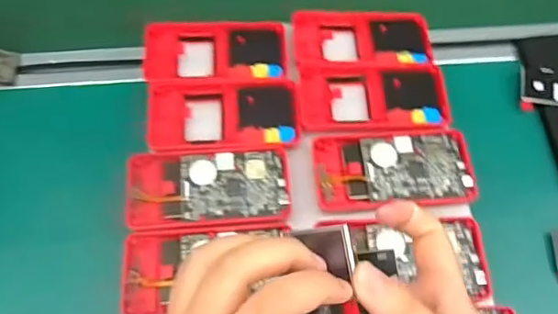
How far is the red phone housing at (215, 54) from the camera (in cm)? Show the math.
Endpoints: (143, 51), (286, 46)
Physical size ≈ 12.3 cm
Apparent size = √((286 − 143)² + (51 − 46)²) = 143 px
Focal length ≈ 520 px
Distance from the camera = focal length × physical size / apparent size = 520 × 12.3 / 143 = 44.7 cm
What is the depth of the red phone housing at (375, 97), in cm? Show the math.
Endpoints: (299, 97), (448, 97)
Physical size ≈ 12.4 cm
Apparent size = 448 − 299 = 149 px
Distance from the camera = focal length × physical size / apparent size = 520 × 12.4 / 149 = 43.3 cm
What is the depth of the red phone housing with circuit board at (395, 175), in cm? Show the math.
Endpoints: (314, 175), (472, 163)
Physical size ≈ 12.2 cm
Apparent size = √((472 − 314)² + (175 − 163)²) = 158 px
Distance from the camera = focal length × physical size / apparent size = 520 × 12.2 / 158 = 40.2 cm
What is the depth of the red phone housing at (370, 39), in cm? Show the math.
Endpoints: (294, 36), (429, 36)
Physical size ≈ 12.2 cm
Apparent size = 429 − 294 = 135 px
Distance from the camera = focal length × physical size / apparent size = 520 × 12.2 / 135 = 47.0 cm
